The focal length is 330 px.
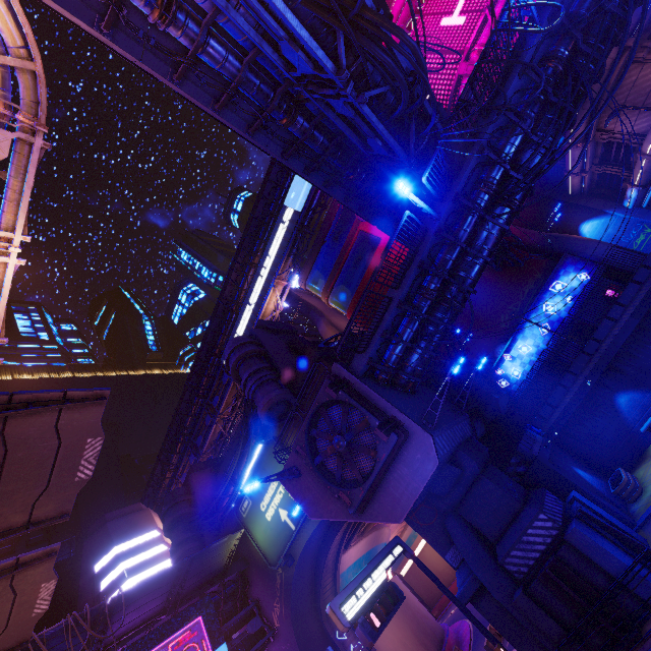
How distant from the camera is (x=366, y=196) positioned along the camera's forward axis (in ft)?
64.3

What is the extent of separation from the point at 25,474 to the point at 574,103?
21821 mm

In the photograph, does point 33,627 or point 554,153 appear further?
point 554,153

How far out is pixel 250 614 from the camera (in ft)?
77.8

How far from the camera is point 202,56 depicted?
399 inches

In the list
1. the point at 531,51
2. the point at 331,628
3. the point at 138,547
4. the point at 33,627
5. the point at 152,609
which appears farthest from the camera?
the point at 138,547

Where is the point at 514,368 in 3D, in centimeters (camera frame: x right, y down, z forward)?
(1661, 381, 2866)

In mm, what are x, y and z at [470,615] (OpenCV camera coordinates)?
(5695, 11410, 12789)

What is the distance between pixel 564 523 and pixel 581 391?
11.3m

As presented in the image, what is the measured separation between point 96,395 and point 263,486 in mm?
19688

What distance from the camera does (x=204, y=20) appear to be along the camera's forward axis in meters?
9.40

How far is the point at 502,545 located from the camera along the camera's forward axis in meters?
13.5

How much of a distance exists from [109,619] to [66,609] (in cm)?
6907

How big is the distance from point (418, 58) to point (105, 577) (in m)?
61.7

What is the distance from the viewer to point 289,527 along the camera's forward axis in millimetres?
22391

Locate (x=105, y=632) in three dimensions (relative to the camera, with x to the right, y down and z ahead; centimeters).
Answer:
(-1143, 1591, 1689)

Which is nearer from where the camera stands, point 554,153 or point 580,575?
point 580,575

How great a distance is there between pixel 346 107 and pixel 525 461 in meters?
19.3

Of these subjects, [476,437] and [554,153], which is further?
[476,437]

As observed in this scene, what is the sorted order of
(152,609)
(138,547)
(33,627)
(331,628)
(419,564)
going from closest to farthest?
(33,627) → (419,564) → (152,609) → (331,628) → (138,547)

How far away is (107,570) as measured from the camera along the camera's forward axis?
1699 inches

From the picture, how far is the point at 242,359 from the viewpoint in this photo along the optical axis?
24578 millimetres

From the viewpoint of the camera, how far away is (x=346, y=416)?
14.4m
